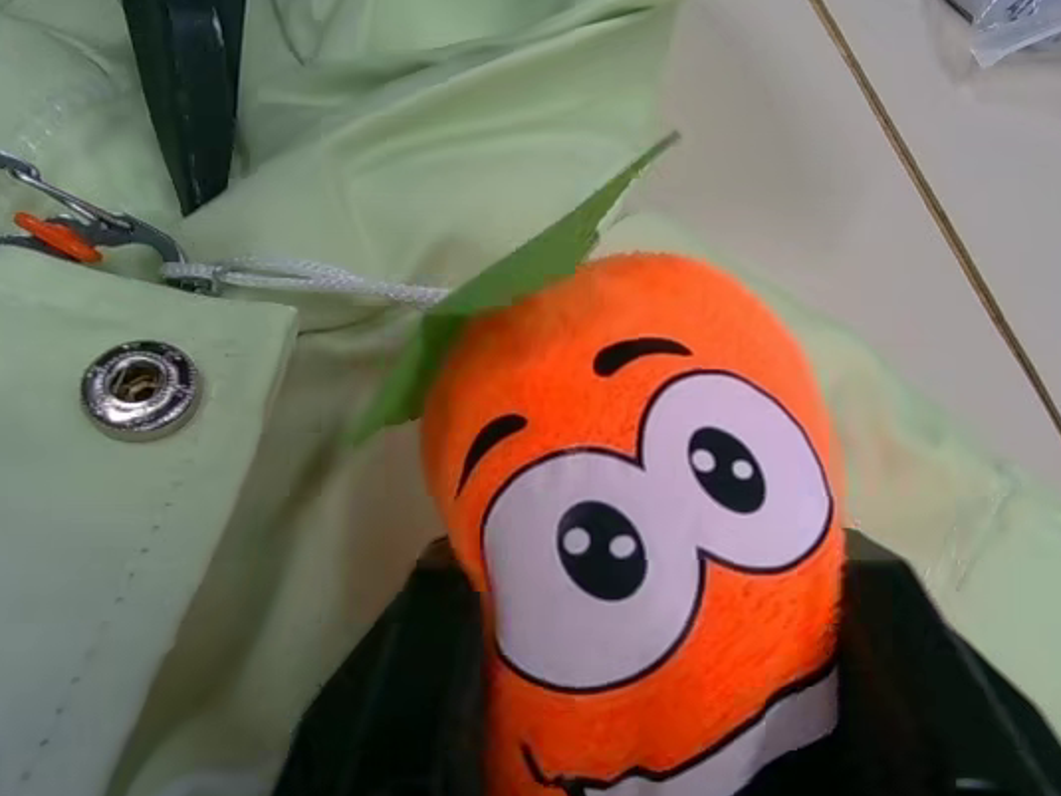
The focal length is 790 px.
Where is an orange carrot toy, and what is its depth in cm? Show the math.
Pixel: (635, 455)
Edges: (484, 608), (837, 592)
Size in the image = √((837 − 484)² + (608 − 592)²) = 353 px
True size ≈ 3.2 cm
Distance from the camera = focal length × true size ÷ size in the image = 790 × 3.2 ÷ 353 = 7.2 cm
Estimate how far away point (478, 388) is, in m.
0.08
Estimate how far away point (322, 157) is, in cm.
11.9
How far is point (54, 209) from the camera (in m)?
0.11
